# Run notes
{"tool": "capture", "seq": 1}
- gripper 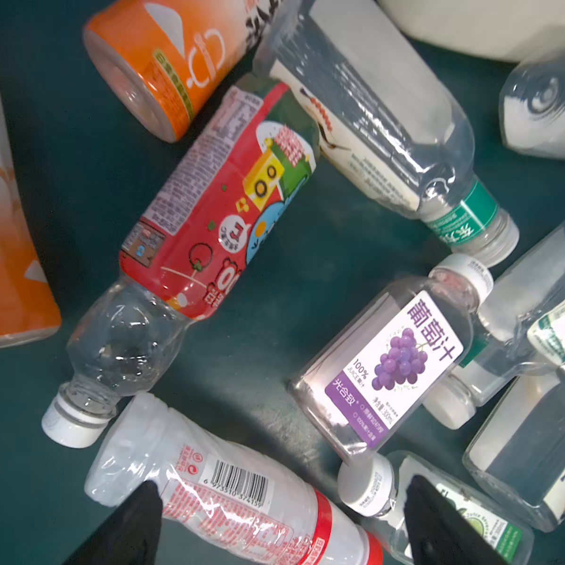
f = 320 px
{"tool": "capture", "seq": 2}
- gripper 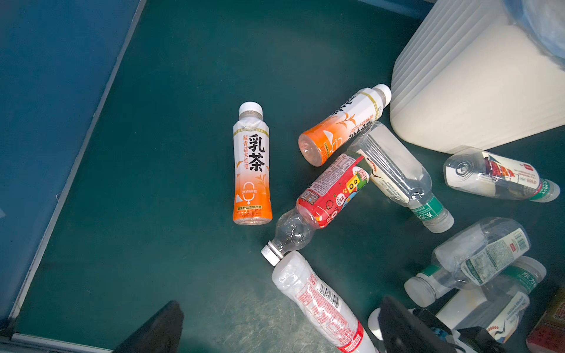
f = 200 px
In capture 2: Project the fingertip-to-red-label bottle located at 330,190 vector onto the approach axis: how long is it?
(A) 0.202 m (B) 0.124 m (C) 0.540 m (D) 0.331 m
A
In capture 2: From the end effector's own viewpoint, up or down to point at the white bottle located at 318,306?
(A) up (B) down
B
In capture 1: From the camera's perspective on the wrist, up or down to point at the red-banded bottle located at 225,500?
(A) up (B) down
B
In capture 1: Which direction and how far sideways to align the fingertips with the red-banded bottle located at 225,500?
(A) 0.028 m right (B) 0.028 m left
B
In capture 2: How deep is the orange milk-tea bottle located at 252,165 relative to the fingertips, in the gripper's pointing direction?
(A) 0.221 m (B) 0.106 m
A
